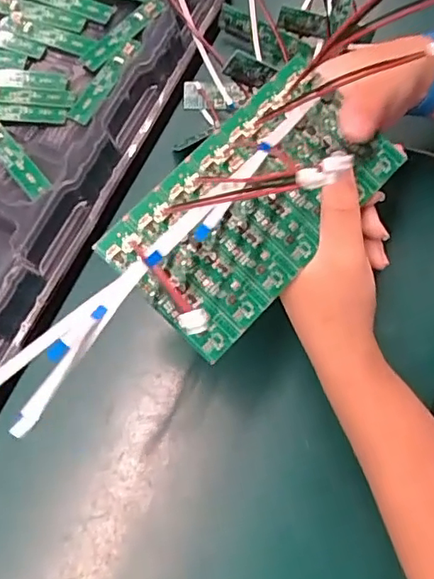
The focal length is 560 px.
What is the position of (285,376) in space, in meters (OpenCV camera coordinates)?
(0.048, 0.061, 0.394)

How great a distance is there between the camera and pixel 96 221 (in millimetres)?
411

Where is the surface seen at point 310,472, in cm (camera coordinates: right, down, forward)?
(6.3, 12.3, 38.1)

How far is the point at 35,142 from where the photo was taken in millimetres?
421

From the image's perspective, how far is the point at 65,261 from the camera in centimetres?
39.6

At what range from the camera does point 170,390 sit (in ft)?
1.296

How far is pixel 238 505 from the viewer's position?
37.6cm

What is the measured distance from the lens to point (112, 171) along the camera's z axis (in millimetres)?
414

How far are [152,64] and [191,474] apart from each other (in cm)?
30.2

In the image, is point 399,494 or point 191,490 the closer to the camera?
point 399,494

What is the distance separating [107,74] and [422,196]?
0.267m

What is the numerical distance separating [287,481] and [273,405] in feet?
0.165

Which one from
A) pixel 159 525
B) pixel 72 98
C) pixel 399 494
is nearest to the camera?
pixel 399 494

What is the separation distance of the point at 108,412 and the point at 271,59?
0.323 m

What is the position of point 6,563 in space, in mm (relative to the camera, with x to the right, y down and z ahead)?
(-133, 173, 370)

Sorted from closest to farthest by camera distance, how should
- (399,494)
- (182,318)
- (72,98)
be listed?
(182,318)
(399,494)
(72,98)

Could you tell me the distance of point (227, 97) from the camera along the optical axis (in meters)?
0.458

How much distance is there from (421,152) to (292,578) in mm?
315

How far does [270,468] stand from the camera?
1.257ft

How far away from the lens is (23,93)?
0.430 m

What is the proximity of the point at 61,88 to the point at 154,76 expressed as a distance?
0.239 feet

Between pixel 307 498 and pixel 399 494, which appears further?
pixel 307 498

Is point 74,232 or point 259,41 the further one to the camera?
point 259,41
